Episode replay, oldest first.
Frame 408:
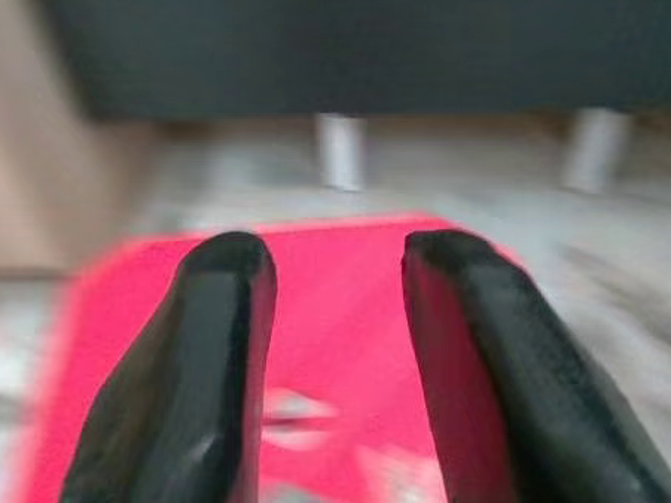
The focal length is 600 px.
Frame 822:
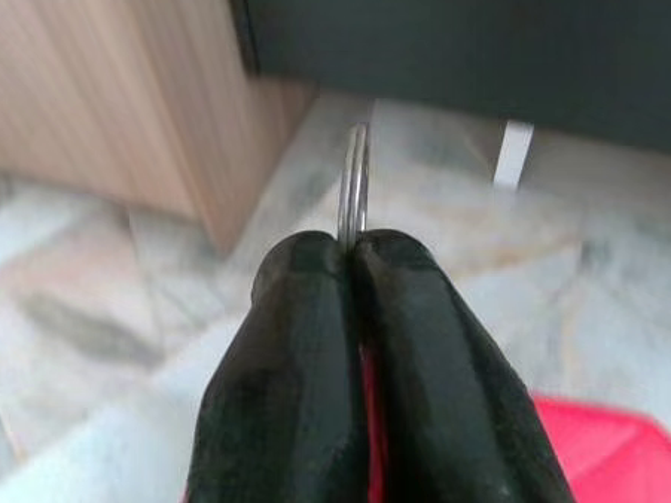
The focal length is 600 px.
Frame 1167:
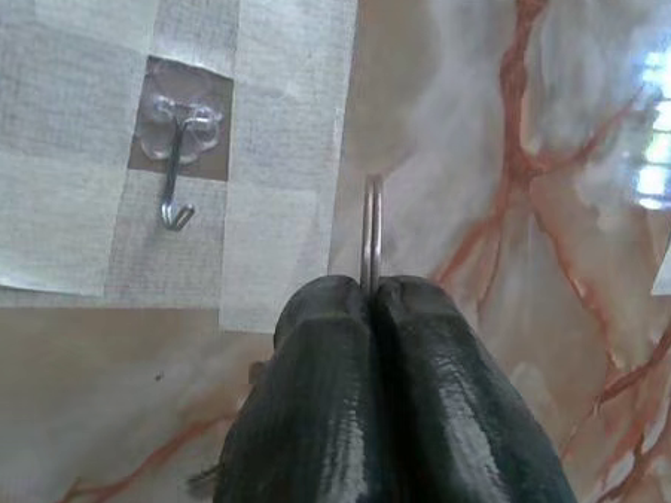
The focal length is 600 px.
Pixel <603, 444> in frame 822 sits 30.0 centimeters from the camera.
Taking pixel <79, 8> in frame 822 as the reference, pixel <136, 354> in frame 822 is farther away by 25.5 centimeters.
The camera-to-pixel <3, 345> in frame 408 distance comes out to 85.6 centimeters.
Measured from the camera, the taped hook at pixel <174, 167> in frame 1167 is 12.8 centimeters away.
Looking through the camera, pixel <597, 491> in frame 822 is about 28.8 centimeters away.
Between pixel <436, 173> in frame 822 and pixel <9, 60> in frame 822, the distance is 62.0 centimeters.
